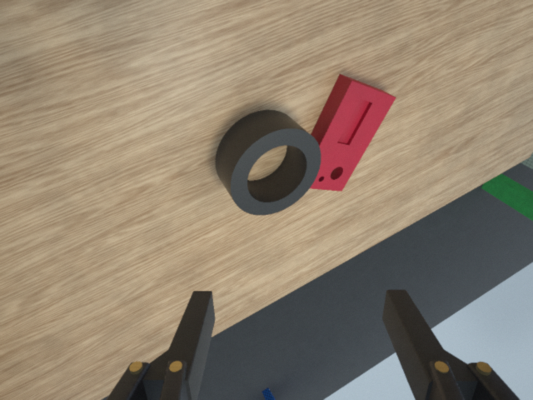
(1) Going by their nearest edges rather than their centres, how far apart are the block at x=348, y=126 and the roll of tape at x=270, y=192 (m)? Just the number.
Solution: 0.005
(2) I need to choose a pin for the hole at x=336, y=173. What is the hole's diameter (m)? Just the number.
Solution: 0.021
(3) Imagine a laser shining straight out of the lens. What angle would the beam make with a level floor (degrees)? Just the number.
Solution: 42
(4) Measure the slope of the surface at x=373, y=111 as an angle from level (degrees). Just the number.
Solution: 2
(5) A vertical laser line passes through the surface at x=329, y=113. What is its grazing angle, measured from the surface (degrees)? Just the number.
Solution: 1
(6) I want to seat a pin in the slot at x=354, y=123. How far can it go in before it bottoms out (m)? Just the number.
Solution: 0.005
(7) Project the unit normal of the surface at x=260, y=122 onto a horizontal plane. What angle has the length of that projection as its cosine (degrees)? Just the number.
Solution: 0
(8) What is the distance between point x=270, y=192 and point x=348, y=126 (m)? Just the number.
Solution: 0.131
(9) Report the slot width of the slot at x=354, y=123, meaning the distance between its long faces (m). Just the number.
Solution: 0.023
